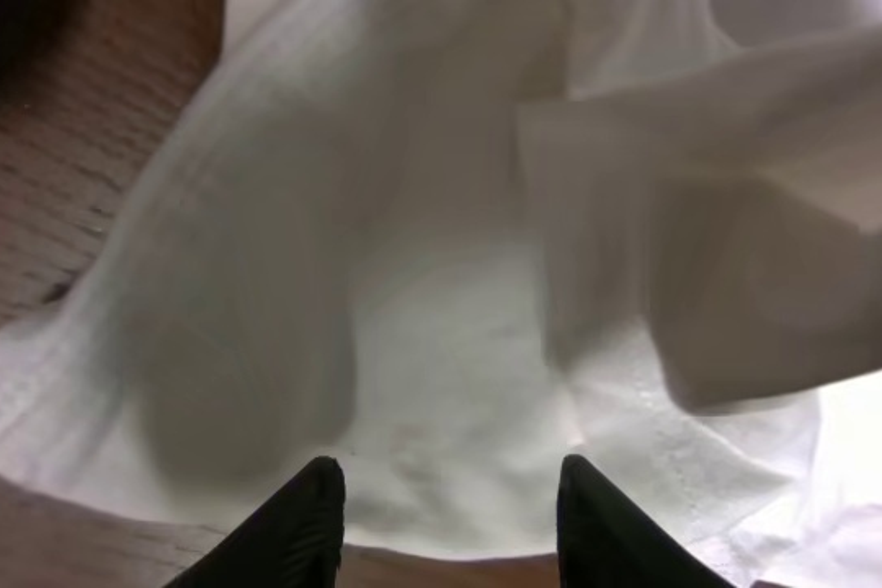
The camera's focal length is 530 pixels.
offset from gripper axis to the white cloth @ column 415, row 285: Left by 0.005 metres, then up by 0.025 metres.
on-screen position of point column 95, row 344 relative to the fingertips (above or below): Above.
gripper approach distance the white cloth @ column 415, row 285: 0.030 metres.
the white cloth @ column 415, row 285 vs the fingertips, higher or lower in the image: Higher.
